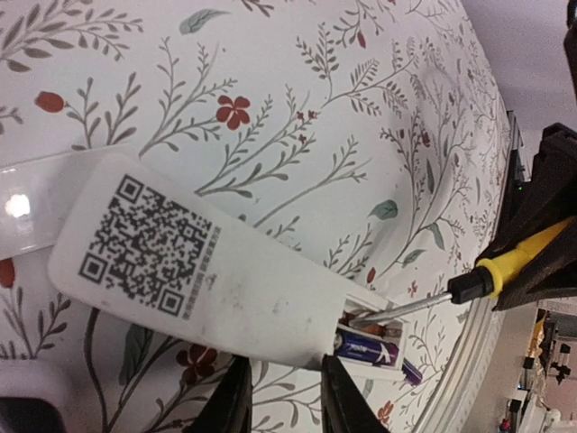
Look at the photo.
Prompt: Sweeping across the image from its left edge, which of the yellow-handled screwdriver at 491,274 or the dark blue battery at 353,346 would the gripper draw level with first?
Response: the dark blue battery

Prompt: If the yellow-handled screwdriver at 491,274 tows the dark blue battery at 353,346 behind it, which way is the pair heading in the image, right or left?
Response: right

